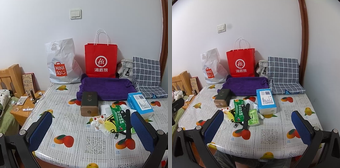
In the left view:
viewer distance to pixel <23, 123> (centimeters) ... 72
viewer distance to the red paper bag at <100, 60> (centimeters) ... 64
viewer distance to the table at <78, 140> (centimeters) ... 33
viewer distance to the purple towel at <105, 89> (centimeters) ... 61
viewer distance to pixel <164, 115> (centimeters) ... 36
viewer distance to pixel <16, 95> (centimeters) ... 94
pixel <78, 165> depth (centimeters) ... 23
